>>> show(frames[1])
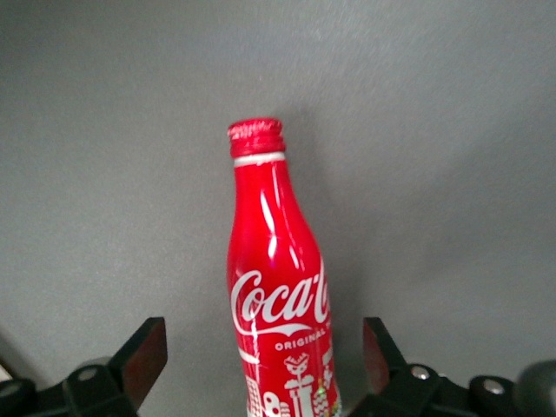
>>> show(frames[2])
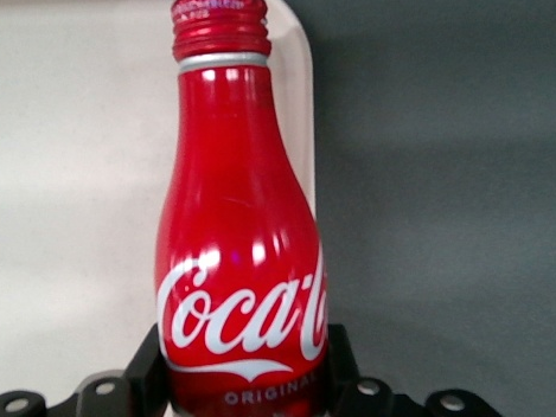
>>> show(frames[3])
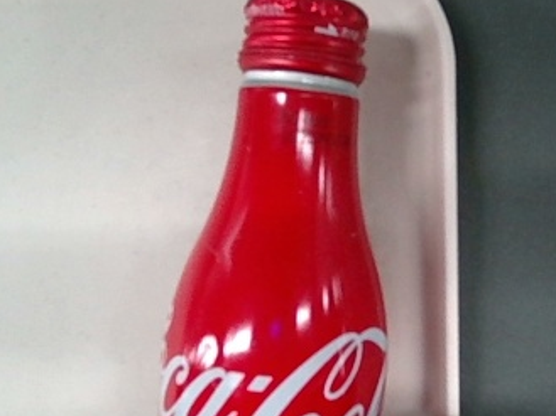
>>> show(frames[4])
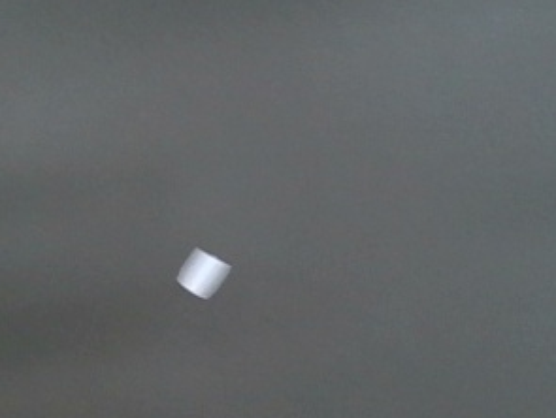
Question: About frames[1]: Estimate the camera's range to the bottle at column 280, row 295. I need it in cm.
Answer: 14.6 centimetres

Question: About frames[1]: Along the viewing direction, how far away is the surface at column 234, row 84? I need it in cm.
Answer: 19.8 centimetres

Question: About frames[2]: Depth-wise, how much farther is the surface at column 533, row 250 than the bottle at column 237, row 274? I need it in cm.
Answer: 8.2 centimetres

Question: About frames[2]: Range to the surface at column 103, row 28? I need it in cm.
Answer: 18.0 centimetres

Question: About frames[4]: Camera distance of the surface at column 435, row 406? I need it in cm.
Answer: 53.3 centimetres

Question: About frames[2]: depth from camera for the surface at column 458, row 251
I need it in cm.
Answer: 19.2 centimetres

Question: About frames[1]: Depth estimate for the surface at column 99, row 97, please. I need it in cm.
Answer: 20.6 centimetres

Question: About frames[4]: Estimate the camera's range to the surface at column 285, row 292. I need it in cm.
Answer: 49.9 centimetres

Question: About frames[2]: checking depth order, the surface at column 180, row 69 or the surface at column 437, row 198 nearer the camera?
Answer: the surface at column 180, row 69

